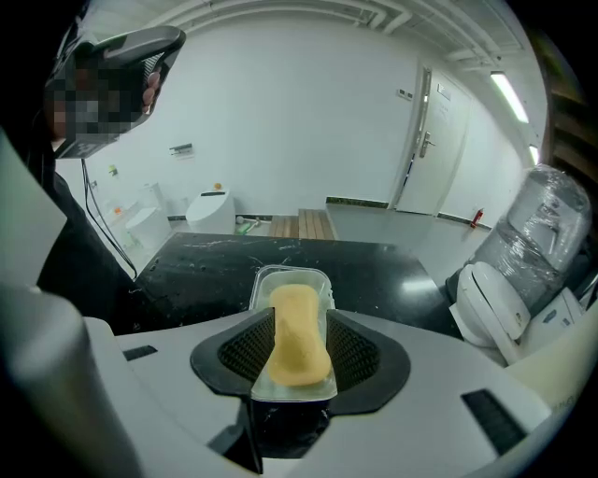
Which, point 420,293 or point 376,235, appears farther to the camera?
point 376,235

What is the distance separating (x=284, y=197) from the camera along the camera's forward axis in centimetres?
172.9

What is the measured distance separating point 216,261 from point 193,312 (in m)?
0.083

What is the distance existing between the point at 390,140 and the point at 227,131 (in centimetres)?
181.1

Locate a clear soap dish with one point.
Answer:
(279, 279)

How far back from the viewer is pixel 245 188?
5.343 ft

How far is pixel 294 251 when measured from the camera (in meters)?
0.232

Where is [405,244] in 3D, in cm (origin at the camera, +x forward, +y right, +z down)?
(130.2, 113.1, 3.0)

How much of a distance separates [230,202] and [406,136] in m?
2.203

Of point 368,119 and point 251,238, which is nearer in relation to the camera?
point 251,238

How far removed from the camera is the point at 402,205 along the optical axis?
171.7 centimetres

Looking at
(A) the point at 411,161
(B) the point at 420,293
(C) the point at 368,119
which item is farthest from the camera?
(A) the point at 411,161

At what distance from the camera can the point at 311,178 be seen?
1584 mm

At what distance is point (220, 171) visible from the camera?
1472mm

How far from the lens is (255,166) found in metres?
1.473

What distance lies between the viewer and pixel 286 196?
172.5 cm

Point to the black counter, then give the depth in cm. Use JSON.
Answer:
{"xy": [216, 265], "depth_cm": 19.4}

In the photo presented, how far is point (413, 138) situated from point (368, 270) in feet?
6.650

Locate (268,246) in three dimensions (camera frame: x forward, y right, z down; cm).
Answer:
(23.9, -5.3, 0.8)
